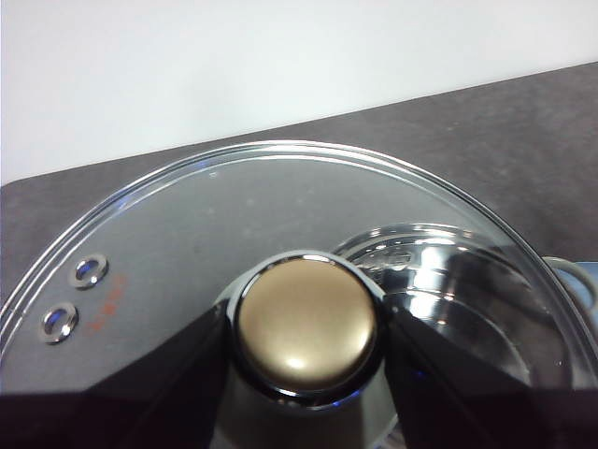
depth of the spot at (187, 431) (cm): 9.1
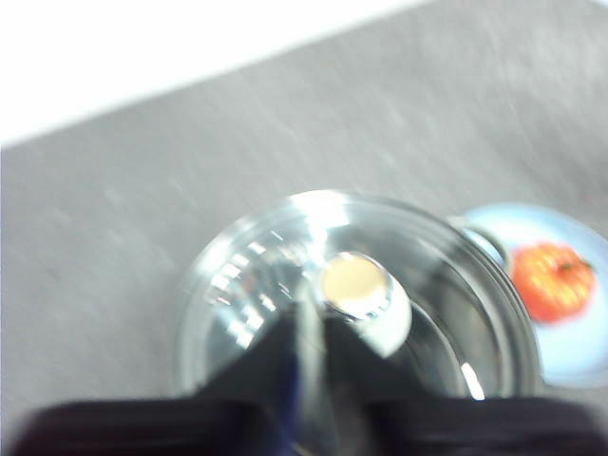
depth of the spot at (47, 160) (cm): 62.2
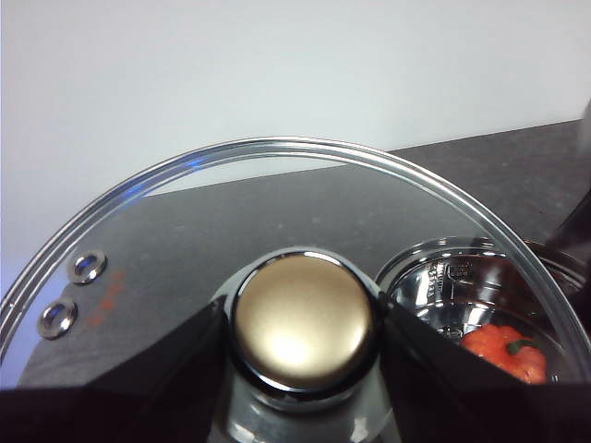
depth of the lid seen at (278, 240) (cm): 72.2
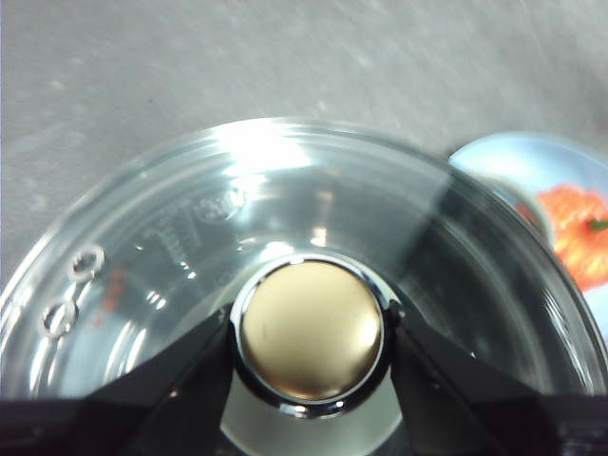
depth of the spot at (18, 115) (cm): 38.2
